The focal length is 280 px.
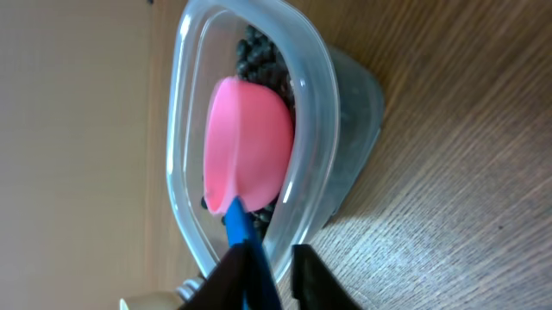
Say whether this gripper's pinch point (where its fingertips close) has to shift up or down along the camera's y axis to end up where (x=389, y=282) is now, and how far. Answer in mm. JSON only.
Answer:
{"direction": "down", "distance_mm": 39}

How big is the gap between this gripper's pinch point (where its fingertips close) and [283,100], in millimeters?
75

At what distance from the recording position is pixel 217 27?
14.8 centimetres

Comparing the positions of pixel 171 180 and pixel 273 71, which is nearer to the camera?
pixel 273 71

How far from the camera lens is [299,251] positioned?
86 millimetres

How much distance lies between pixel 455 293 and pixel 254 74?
5.84 inches

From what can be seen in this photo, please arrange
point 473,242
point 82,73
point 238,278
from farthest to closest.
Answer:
point 82,73 > point 473,242 > point 238,278

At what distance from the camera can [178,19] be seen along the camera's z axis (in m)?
0.334

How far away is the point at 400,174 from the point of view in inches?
5.71

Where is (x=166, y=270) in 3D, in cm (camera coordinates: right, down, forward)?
(-21.5, 23.6, 56.3)

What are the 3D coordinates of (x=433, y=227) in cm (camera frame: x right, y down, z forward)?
(7.8, 3.6, 13.6)

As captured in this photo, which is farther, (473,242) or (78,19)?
(78,19)

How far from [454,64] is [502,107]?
26 millimetres

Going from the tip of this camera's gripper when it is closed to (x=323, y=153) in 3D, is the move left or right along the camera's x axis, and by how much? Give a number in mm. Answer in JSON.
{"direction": "right", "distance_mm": 17}

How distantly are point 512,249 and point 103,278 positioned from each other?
0.815m

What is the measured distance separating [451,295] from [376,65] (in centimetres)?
12.0

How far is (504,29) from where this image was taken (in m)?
0.104

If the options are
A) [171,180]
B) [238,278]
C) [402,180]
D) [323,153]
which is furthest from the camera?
[171,180]

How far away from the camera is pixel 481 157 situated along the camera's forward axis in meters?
0.116

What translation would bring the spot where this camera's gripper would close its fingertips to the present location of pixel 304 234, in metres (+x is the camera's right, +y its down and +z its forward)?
(0.013, -0.002, 0.020)

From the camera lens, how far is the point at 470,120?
0.383 feet

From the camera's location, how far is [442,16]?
119 mm

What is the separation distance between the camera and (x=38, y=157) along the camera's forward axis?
1.405ft

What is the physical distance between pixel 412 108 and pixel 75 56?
1.420ft

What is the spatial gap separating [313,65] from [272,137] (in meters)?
0.048

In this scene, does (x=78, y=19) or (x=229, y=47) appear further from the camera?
(x=78, y=19)

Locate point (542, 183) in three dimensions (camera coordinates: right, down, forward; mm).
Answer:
(99, 11, 102)
